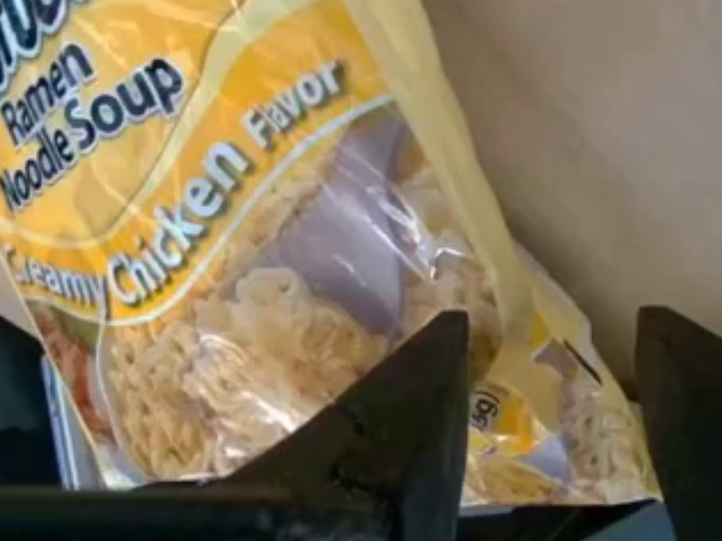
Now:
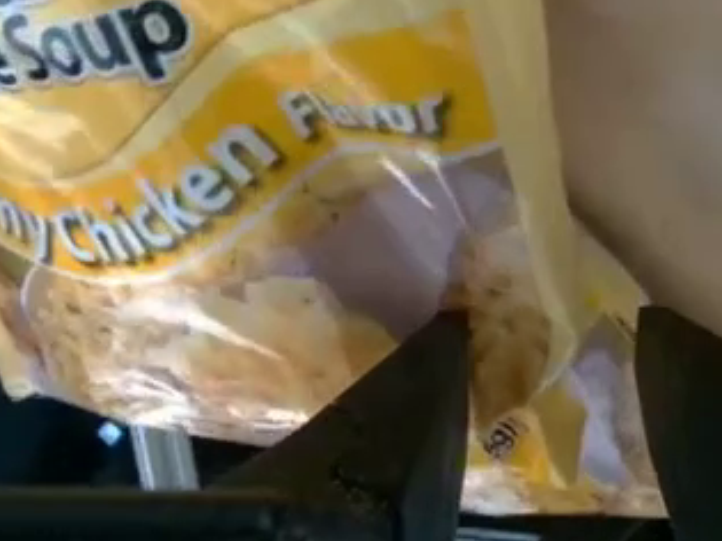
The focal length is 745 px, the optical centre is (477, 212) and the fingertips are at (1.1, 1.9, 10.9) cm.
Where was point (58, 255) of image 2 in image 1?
[113, 307]
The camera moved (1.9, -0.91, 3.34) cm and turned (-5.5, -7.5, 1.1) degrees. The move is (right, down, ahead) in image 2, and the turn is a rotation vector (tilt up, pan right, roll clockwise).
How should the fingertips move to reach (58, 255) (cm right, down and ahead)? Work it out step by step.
Match in image 1: (113, 307)
Lens distortion: small
Corrected for the turn = (113, 307) rotated by (5.5, 7.5, -1.1) degrees = (231, 237)
Shift in x = 231 - 58 = 173 px
Pixels from centre = 231 - 477 = -246 px
Depth = (focal length * move right - pixels from centre * move ahead) / shift = (745 * 1.9 - (-246) * 3.34) / 173 = (1415.5 - (-821.64)) / 173 = 2237.14 / 173 = 12.9 cm
Right of the camera = (x - centre x) * depth / focal length = (58 - 477) * 12.9 / 745 = -7.3 cm
Down from the camera = (y - centre y) * depth / focal length = (255 - 212) * 12.9 / 745 = 0.7 cm
Offset = (right, down, depth) - fingertips = (-7.3, 0.7, 12.9) - (1.1, 1.9, 10.9) = (-8.4, -1.2, 2.0) cm
Would closing now pinch that exact spot? no
